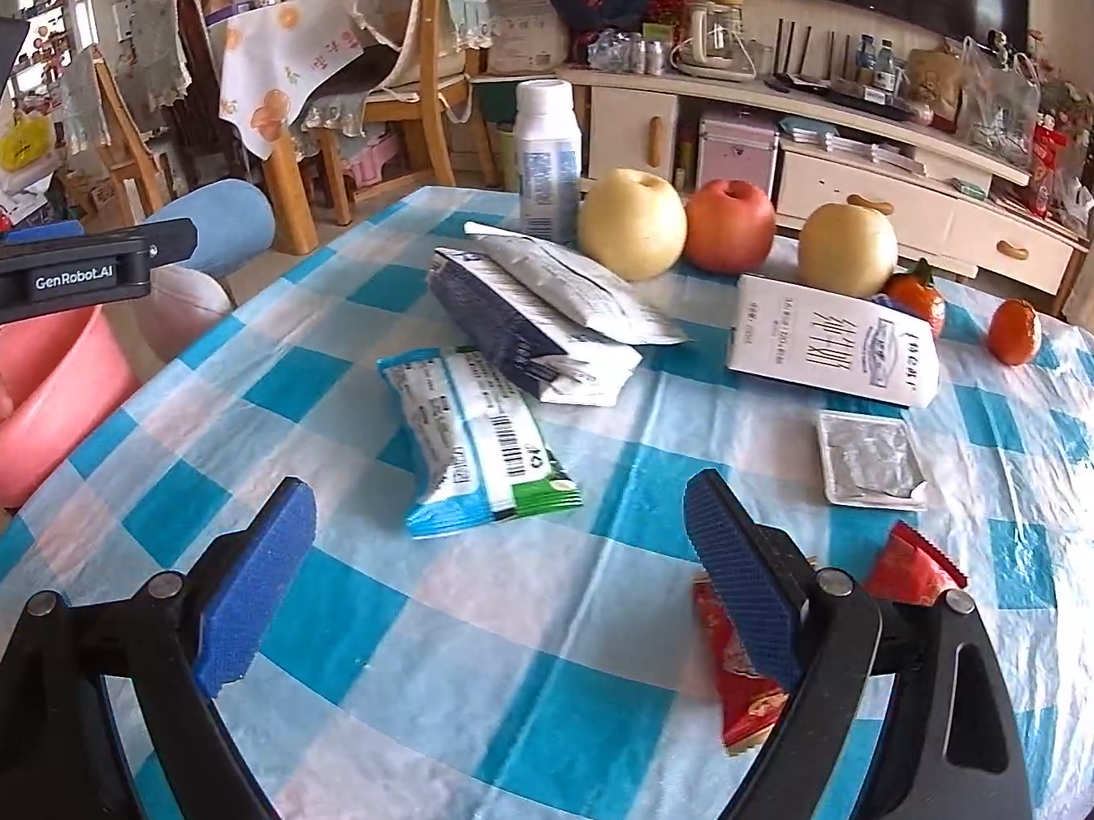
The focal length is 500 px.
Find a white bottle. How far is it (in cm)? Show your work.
Location: (547, 164)
Endpoints: (516, 161), (581, 161)
Span in pixels = 581 − 516 = 65 px
True span ≈ 4.8 cm
Depth = focal length × true span ÷ span in pixels = 500 × 4.8 ÷ 65 = 36.9 cm
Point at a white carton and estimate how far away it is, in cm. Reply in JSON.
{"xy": [832, 343], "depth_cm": 22.9}
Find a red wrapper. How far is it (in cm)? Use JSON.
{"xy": [742, 692], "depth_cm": 12.2}
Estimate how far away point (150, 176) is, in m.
1.39
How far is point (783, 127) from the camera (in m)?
1.11
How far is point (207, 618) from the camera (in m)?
0.06
